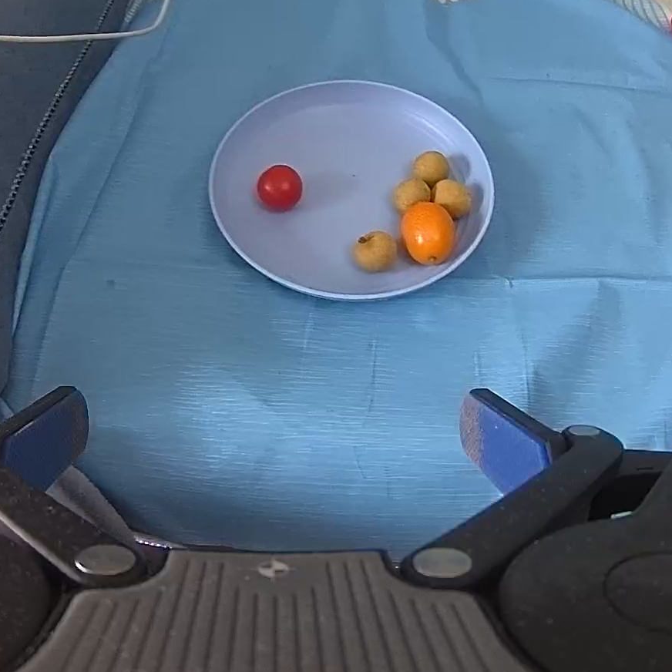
> Reading the objects left to right like words in a sentence, does the red tomato at (279, 187) come before or after the orange kumquat?
before
> Pulling a string tight with the orange kumquat as the anchor and the red tomato at (279, 187) as the far end, which way does it stretch in the image, left or right?
left
> Which would be harder to squeeze onto a nearly full shelf, the red tomato at (279, 187) or the pale blue plate at (294, 126)?
the pale blue plate
> If the pale blue plate at (294, 126) were laid flat and centered on top of the red tomato at (279, 187), would it overhang the edges?
yes
